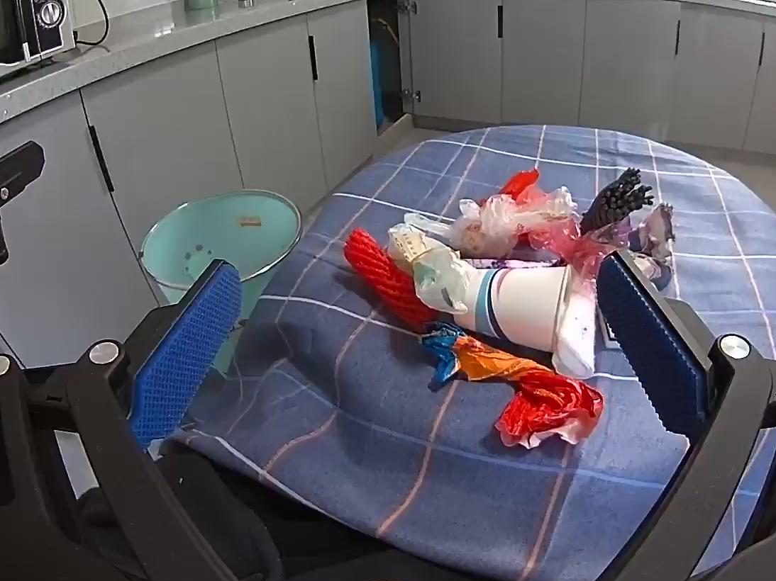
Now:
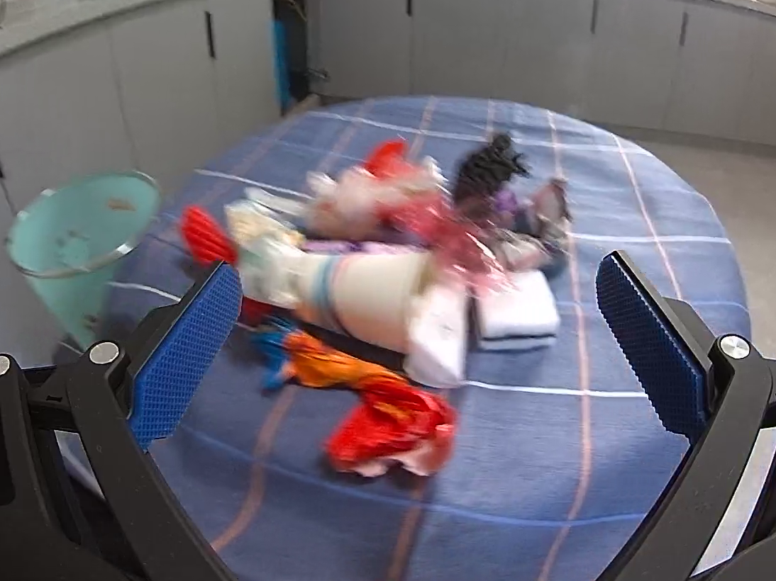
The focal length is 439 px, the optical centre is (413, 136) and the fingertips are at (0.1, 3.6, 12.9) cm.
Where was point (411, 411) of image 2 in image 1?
[565, 394]
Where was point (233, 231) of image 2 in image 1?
[400, 250]
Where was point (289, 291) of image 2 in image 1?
[460, 301]
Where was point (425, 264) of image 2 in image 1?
[567, 278]
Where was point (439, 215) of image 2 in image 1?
[573, 236]
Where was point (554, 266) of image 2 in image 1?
[663, 279]
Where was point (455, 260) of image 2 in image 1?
[590, 274]
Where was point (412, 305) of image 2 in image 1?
[560, 312]
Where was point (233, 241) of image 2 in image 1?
[398, 260]
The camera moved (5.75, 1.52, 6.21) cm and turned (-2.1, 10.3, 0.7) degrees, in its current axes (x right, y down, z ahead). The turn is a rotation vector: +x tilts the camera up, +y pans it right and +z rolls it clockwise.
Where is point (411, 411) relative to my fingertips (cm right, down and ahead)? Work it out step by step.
Match in image 1: (565, 394)
Lens distortion: too large to triangulate
Estimated depth ≈ 19.9 cm
Right of the camera ≈ -0.1 cm
Down from the camera ≈ 14.6 cm
Offset = (right, down, depth) - fingertips = (-0.1, 14.6, 19.9) - (0.1, 3.6, 12.9) = (-0.2, 11.0, 7.0) cm
Between the fingers? no
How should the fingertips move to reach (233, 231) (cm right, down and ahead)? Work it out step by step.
Match in image 1: (400, 250)
Lens distortion: too large to triangulate
Estimated depth ≈ 30.1 cm
Right of the camera ≈ -13.3 cm
Down from the camera ≈ 7.1 cm
Offset = (right, down, depth) - fingertips = (-13.3, 7.1, 30.1) - (0.1, 3.6, 12.9) = (-13.4, 3.5, 17.2) cm
Between the fingers? no
